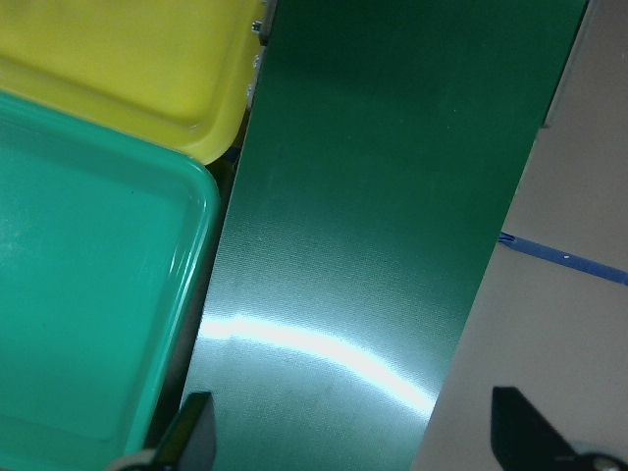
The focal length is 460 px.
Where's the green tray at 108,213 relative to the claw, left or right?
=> It's left for the green tray at 108,213.
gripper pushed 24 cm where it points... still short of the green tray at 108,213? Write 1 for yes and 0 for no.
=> 0
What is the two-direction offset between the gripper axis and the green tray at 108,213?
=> The gripper should go 14.8 cm to the left and 5.6 cm up.
